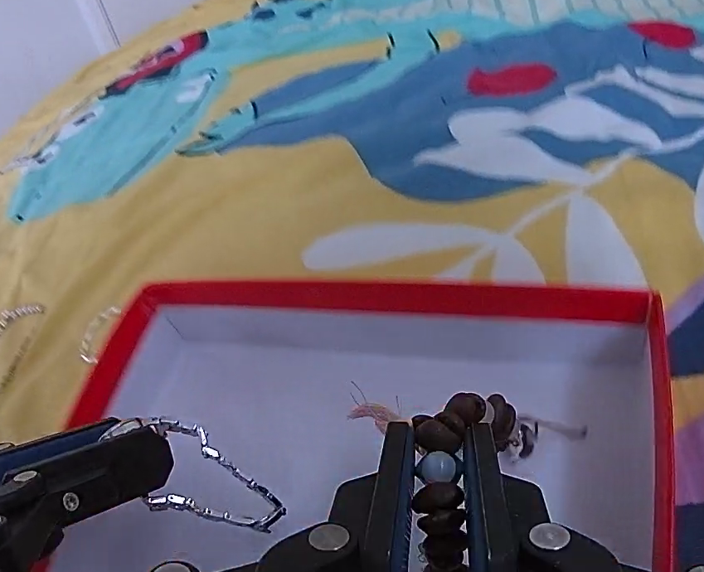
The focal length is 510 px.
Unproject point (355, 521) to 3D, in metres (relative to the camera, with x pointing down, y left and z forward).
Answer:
(0.042, 0.000, 0.086)

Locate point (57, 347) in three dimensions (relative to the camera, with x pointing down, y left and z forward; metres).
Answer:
(0.035, 0.186, 0.281)

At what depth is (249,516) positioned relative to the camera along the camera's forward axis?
0.166 meters

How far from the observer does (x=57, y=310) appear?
30.7cm

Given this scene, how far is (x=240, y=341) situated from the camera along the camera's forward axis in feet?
0.711

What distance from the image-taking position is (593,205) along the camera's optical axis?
0.682ft

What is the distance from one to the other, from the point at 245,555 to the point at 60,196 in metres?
0.428

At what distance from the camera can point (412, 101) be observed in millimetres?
327

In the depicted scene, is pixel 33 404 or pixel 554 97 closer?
pixel 33 404

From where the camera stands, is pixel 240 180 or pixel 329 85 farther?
pixel 329 85

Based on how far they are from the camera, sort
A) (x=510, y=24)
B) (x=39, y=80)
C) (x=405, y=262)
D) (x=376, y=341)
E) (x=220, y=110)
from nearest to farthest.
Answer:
(x=376, y=341), (x=405, y=262), (x=510, y=24), (x=220, y=110), (x=39, y=80)

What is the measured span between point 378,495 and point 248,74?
0.484 m

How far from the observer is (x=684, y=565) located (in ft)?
0.337

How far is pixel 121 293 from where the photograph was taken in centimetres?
29.2

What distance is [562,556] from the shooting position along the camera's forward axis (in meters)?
0.067

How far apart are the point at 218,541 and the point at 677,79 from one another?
0.351 m

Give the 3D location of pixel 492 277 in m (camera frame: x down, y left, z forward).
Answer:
(-0.004, -0.056, 0.202)

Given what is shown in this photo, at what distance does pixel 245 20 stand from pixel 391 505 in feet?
2.439

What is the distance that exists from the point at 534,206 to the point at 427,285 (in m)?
0.089

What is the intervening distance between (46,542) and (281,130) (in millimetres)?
317

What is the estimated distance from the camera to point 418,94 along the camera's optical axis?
33.3 cm

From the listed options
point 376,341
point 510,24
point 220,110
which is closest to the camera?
point 376,341

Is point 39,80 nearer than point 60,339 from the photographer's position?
No
